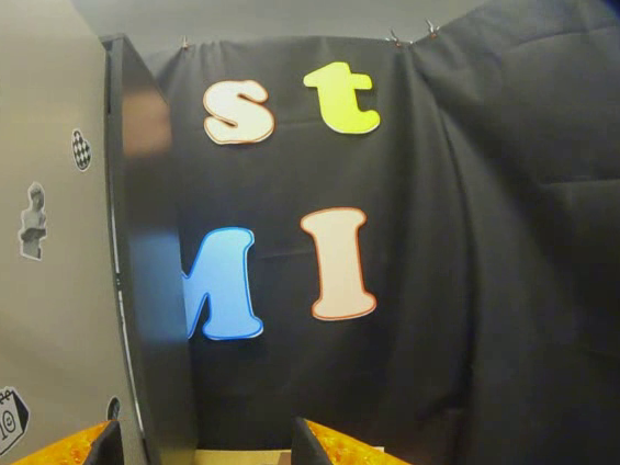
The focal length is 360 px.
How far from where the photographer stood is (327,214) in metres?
0.897

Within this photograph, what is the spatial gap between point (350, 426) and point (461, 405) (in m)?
0.311

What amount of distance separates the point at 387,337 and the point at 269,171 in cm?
56.7

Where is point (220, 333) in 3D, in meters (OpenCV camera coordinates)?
(-0.213, 0.281, 0.801)

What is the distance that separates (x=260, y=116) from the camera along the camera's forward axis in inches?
36.10

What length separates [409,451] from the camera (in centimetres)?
81.2

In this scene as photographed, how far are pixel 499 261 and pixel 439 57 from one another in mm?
626

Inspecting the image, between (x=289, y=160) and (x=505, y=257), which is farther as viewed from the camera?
(x=289, y=160)

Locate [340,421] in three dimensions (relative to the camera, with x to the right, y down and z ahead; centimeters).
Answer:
(11.7, 55.8, 81.9)

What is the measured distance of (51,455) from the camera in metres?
0.074

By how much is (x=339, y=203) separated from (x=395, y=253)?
8.07 inches

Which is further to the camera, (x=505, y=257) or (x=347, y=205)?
(x=347, y=205)

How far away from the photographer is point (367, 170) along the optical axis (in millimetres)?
932

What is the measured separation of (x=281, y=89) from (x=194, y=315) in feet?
2.452

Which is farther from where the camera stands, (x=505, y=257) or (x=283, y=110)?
(x=283, y=110)

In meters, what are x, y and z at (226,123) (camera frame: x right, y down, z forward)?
(-0.206, -0.341, 0.897)

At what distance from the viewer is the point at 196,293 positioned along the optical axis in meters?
0.805

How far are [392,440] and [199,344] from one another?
2.073ft

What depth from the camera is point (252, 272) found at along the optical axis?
0.842 metres

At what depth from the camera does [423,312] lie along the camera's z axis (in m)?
0.866

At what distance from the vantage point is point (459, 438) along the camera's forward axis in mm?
690
